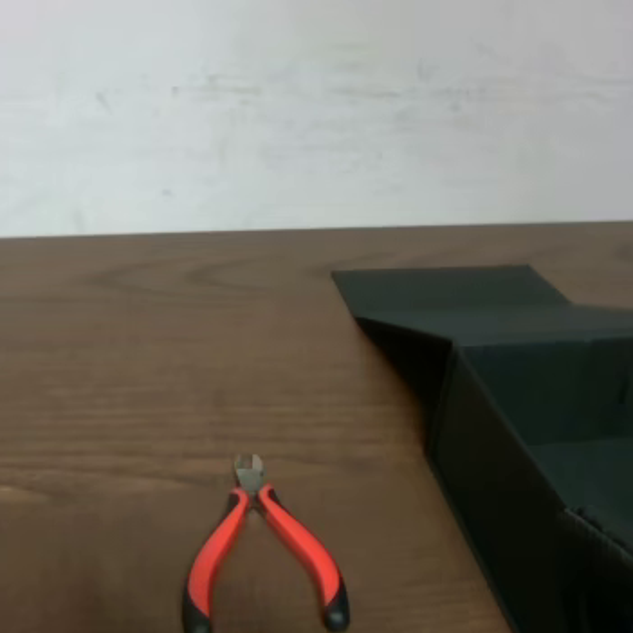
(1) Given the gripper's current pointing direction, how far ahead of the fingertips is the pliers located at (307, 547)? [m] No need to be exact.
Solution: Close to 0.14 m.
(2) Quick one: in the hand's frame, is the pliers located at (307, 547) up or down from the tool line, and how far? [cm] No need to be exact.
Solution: It's 15 cm down in the gripper's frame.
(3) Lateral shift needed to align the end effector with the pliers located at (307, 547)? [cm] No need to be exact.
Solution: About 2 cm right, I think.
